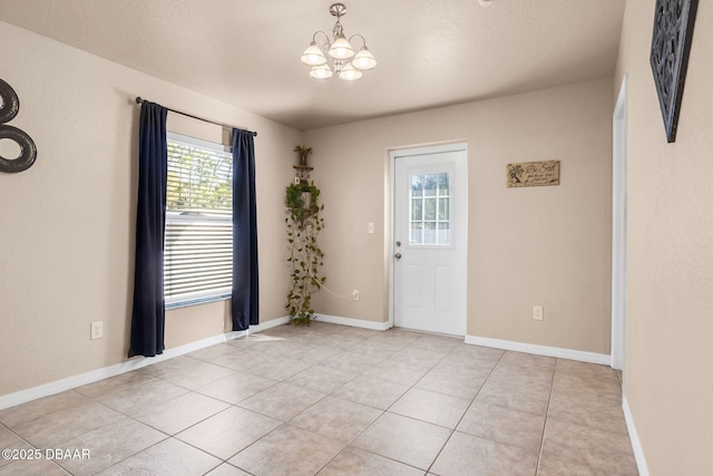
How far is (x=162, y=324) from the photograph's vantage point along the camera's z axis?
3332mm

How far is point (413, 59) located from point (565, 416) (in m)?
2.78

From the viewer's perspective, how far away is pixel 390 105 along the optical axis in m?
4.10

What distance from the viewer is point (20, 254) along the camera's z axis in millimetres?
2611

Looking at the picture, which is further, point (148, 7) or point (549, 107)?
point (549, 107)

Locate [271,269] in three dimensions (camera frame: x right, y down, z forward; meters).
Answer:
(-1.05, 0.39, 4.67)

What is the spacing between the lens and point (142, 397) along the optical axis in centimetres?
270

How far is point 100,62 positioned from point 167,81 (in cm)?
56

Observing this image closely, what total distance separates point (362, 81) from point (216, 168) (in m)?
1.76

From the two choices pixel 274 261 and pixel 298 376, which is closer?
pixel 298 376

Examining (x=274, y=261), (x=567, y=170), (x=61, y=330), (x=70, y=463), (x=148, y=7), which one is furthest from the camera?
(x=274, y=261)

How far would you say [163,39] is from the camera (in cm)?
275

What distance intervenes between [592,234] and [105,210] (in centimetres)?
417

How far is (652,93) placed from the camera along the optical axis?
1.65 m

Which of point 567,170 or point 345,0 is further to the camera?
point 567,170

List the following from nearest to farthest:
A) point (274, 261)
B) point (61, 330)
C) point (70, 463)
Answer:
1. point (70, 463)
2. point (61, 330)
3. point (274, 261)

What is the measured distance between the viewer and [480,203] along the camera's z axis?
12.9 ft

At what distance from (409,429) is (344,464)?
1.68ft

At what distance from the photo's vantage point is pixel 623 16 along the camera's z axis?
2.43 metres

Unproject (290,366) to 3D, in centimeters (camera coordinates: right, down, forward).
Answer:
(-58, 113, 333)

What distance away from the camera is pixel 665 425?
1379 mm

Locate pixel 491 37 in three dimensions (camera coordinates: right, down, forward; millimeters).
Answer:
(962, -1425, 2684)

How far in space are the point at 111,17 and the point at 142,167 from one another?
1.14 metres
